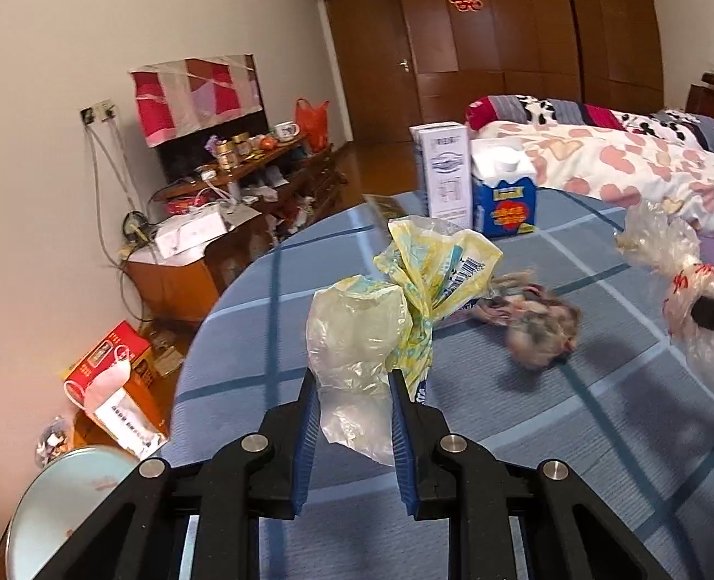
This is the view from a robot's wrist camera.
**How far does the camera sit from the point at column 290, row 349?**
279 millimeters

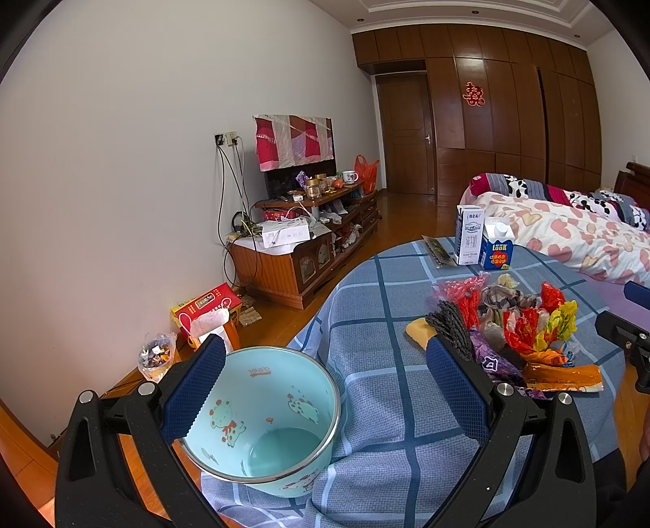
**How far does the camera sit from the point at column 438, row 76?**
2376 millimeters

